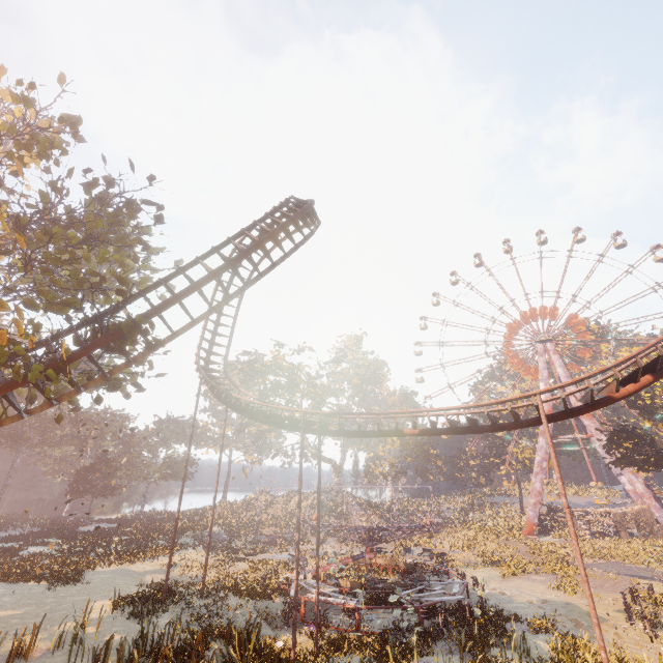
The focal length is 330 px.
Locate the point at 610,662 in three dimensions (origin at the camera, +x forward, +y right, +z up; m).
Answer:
(13.17, 11.09, -13.15)

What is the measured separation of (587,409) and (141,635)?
62.0 ft

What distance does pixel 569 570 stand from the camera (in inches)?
1033

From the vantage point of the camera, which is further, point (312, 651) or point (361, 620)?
point (361, 620)

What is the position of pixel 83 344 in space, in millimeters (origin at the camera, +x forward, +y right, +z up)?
(11859, -8876, -463)

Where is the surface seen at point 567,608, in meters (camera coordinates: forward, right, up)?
(18.88, 13.42, -15.78)

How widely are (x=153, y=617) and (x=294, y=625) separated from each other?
23.6ft

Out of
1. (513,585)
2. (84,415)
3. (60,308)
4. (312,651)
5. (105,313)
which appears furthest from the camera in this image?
(84,415)

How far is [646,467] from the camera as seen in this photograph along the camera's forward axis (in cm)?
3300

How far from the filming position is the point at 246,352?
4722 cm

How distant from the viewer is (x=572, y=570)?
2636 centimetres

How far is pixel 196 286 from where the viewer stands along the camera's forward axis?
521 inches

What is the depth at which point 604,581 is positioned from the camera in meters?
23.7

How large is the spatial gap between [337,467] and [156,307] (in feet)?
175

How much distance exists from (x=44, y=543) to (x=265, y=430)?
85.9 feet

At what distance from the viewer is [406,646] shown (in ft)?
49.6

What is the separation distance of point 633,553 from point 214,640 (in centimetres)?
4273

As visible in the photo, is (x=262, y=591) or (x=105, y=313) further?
(x=262, y=591)

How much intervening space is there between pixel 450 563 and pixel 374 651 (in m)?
18.5

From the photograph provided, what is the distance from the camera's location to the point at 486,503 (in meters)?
67.6

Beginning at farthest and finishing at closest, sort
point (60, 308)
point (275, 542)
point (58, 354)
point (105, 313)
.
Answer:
point (275, 542) → point (105, 313) → point (58, 354) → point (60, 308)

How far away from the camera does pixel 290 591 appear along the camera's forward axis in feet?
62.3
